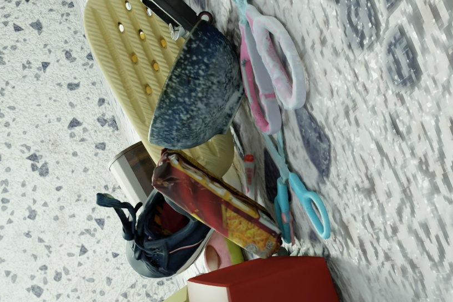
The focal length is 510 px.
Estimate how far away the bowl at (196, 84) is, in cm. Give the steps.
Opposite edges: (211, 23), (155, 145)
Actual span ≈ 11.7 cm
Span in the image = √((211 - 155)² + (145 - 23)²) = 134 px
Depth = focal length · actual span / span in the image = 510 · 11.7 / 134 = 44.5 cm
